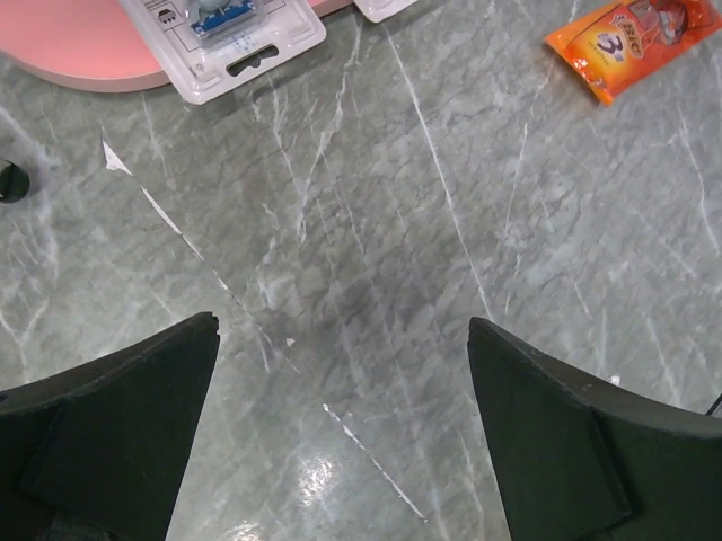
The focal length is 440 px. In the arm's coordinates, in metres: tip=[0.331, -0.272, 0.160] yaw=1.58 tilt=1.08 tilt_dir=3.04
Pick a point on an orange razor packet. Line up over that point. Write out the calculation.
Orange razor packet: at (625, 40)
Going straight down, the gripper lands at: (306, 341)
Error right in the image ≈ 0.242 m
Error up in the image ≈ 0.241 m
Image right, in the arm's axes = (cos(yaw), sin(yaw)) = (cos(1.58), sin(1.58)) = (-0.009, 1.000)
Image up, in the arm's axes = (-sin(yaw), cos(yaw)) = (-1.000, -0.009)
Move = error right · image right + error up · image up = 0.242 · (-0.009, 1.000) + 0.241 · (-1.000, -0.009) = (-0.243, 0.240) m
Goal = tip + move = (0.331, -0.272) + (-0.243, 0.240) = (0.088, -0.032) m
Length of the move = √((-0.243)² + 0.240²) = 0.342 m
Already lined up (within 0.02 m)? 0.342 ≥ 0.02, so no
